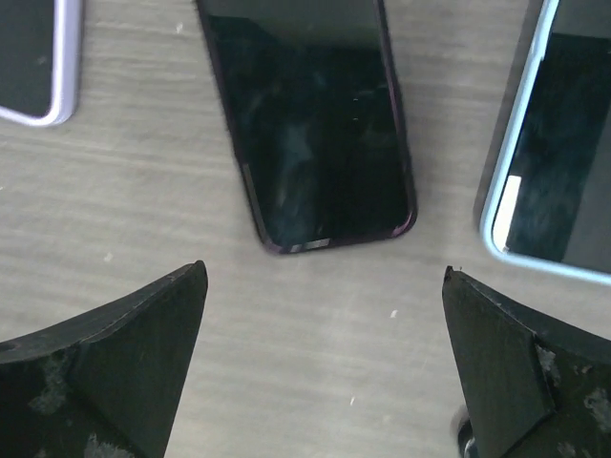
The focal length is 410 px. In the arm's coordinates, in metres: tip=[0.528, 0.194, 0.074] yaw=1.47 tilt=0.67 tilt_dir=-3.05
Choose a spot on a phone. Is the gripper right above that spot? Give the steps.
Phone: pixel (301, 52)
Where the gripper would land: (337, 245)
Gap right in the picture ≈ -0.016 m
Gap up in the picture ≈ 0.084 m
Picture right, in the arm's axes = (cos(yaw), sin(yaw)) = (cos(1.47), sin(1.47)) = (0.101, 0.995)
Picture up, in the arm's axes = (-sin(yaw), cos(yaw)) = (-0.995, 0.101)
Move = gap right × picture right + gap up × picture up = -0.016 × (0.101, 0.995) + 0.084 × (-0.995, 0.101) = (-0.085, -0.007) m
New position = tip + move = (0.528, 0.194) + (-0.085, -0.007) = (0.443, 0.187) m
Distance to move = √((-0.085)² + (-0.007)²) = 0.085 m
Lined up (within 0.02 m)? 0.085 ≥ 0.02, so no
